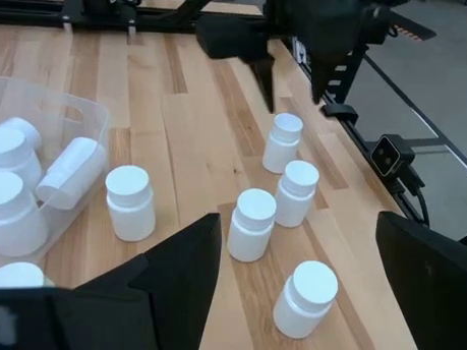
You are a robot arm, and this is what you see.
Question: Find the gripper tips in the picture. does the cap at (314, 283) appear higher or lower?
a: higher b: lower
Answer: b

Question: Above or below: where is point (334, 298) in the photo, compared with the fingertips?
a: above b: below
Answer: b

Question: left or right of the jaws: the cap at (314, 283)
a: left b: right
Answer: b

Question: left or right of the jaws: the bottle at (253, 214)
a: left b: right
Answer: a

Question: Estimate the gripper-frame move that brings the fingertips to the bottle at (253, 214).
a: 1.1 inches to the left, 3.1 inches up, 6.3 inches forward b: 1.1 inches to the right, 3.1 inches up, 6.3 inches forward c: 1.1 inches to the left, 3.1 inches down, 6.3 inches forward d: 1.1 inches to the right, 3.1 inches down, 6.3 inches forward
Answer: c

